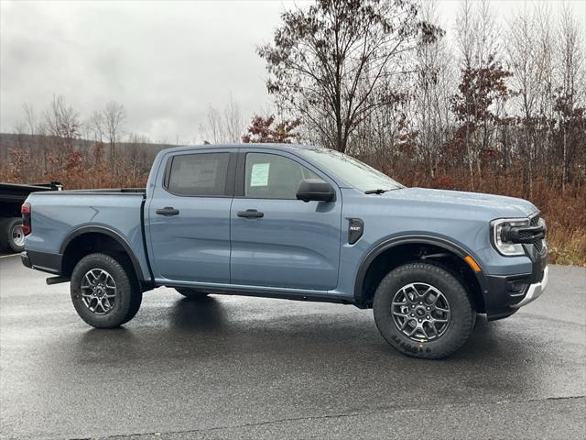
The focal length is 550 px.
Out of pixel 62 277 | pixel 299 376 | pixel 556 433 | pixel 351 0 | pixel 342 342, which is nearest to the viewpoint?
pixel 556 433

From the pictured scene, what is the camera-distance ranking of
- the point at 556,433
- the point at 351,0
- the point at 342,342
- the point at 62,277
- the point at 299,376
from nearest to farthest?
the point at 556,433
the point at 299,376
the point at 342,342
the point at 62,277
the point at 351,0

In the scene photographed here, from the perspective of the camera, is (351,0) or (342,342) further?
(351,0)

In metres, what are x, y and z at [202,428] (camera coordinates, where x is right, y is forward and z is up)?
(-0.56, 3.41, -1.29)

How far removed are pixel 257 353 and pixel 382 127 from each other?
59.5 ft

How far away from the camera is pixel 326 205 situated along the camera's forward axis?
16.0 feet

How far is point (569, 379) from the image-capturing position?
13.6ft

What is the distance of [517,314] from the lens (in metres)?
6.18

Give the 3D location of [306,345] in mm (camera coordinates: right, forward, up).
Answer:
(125, 5203, -1179)

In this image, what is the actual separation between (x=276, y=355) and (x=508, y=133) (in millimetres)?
18469

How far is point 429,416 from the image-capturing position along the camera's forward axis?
351cm

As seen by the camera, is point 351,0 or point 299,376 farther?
point 351,0

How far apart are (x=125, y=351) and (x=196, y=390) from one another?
4.38 feet

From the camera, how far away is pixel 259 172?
5316 mm

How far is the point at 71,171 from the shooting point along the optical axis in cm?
2342

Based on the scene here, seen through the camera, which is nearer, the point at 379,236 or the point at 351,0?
the point at 379,236

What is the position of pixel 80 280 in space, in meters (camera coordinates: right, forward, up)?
(-2.29, 5.95, -0.65)

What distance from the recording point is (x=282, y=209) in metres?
5.03

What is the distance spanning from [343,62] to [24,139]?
28659mm

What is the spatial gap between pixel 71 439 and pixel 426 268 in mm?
2946

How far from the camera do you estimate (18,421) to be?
365 cm

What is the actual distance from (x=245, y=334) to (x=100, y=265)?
1.74 meters

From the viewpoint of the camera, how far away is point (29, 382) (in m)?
4.38
